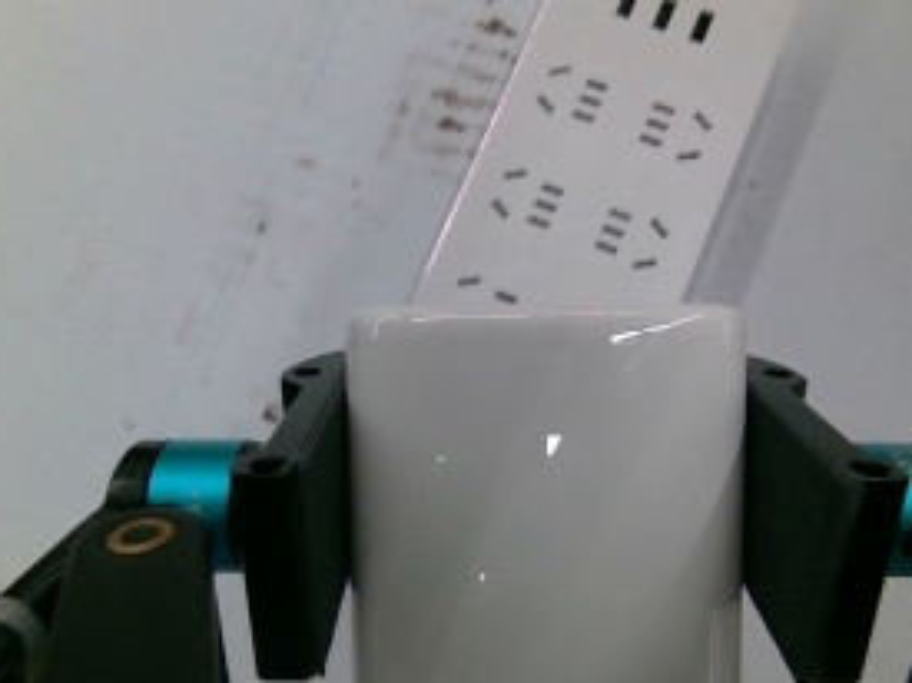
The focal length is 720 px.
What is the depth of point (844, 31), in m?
0.281
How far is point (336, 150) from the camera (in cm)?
29.1
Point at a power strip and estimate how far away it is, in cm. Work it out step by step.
Location: (591, 200)
Opposite edges: (500, 108), (720, 201)
Apparent size = sqrt((720 - 500)^2 + (201 - 108)^2) = 239 px
Actual size ≈ 8.4 cm
Distance from the camera = focal length * actual size / apparent size = 720 * 8.4 / 239 = 25.3 cm
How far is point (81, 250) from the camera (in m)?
0.295
